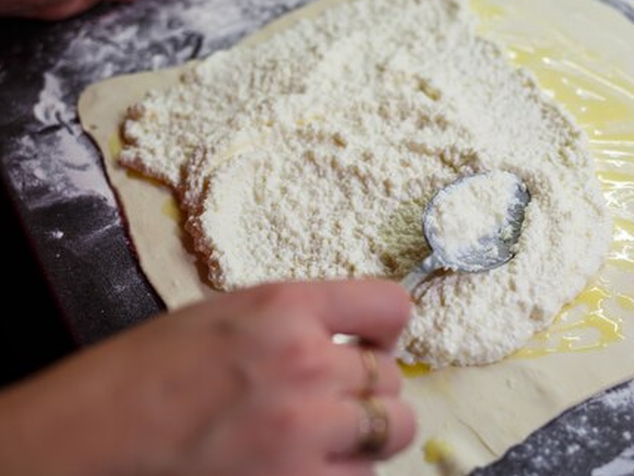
i need the depth for the gold ring on finger at <373, 427> about 480 mm
Find the distance between the metal spoon at <482, 244> and the camera. about 609 mm
What's the as-the-crow-flies distance from the metal spoon at <482, 244> to the gold ring on finger at <373, 427>? about 151 mm
